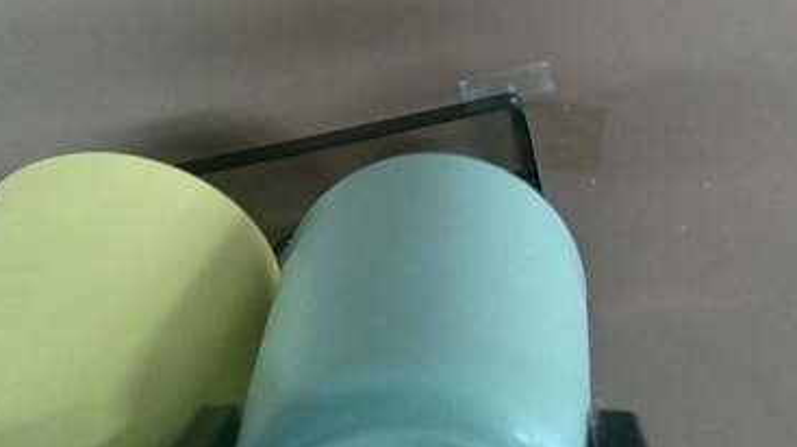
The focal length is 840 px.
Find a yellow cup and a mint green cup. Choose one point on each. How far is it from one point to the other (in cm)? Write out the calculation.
Yellow cup: pixel (64, 337), depth: about 15.0 cm
Mint green cup: pixel (411, 359), depth: about 13.1 cm
Difference in the image plane: about 6.4 cm
Depth difference = 15.0 - 13.1 = 1.9 cm
Total distance = sqrt(difference in the image plane^2 + depth difference^2) = sqrt(6.4^2 + 1.9^2) = 6.7 cm
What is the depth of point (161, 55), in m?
0.266
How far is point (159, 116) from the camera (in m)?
0.272
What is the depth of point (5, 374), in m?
0.143
